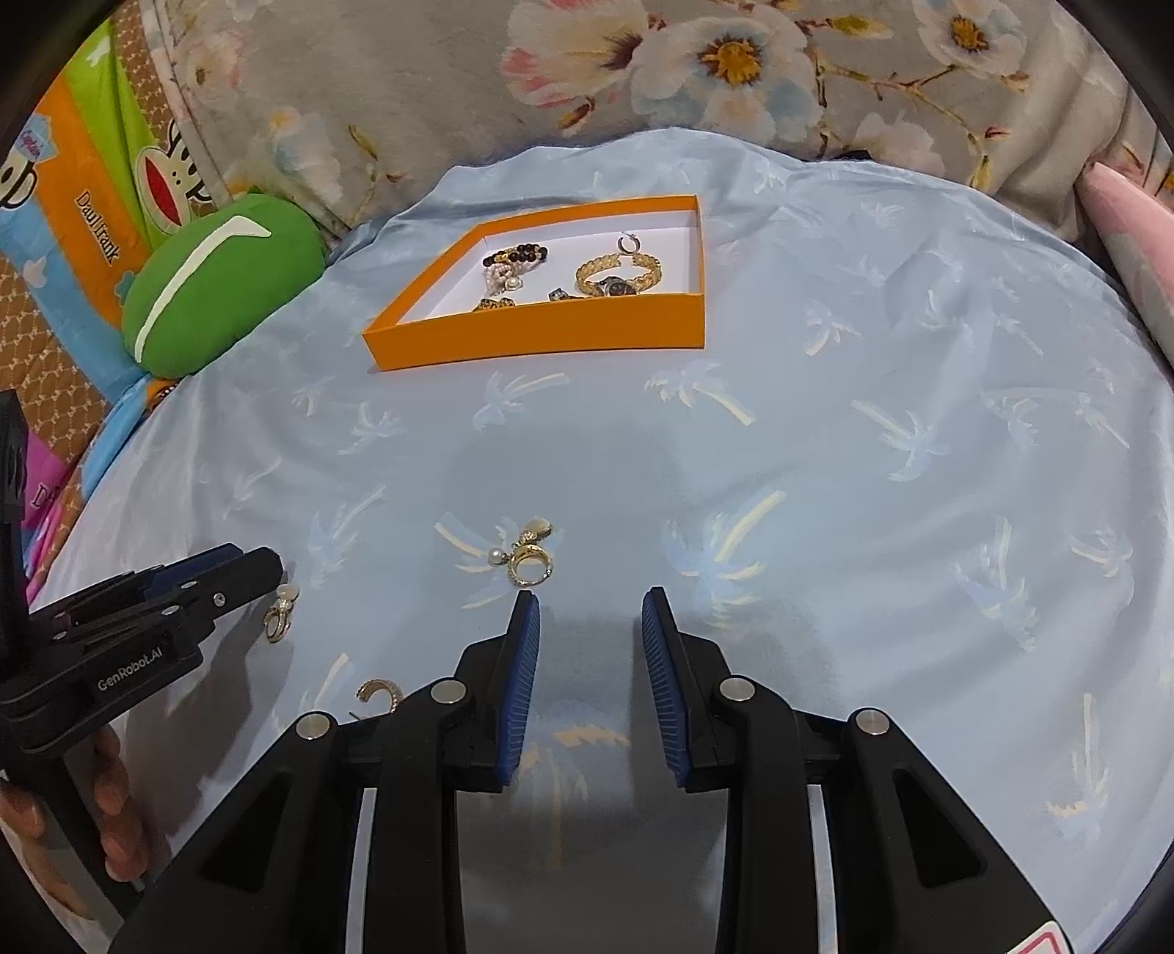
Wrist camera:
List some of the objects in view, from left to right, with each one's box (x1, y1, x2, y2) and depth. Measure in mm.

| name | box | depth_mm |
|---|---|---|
| gold ring | [263, 605, 289, 644] | 153 |
| gold hoop earring | [349, 678, 404, 720] | 128 |
| orange box | [363, 195, 705, 371] | 234 |
| black beaded bracelet | [483, 244, 548, 267] | 330 |
| gold bracelet | [575, 233, 663, 297] | 237 |

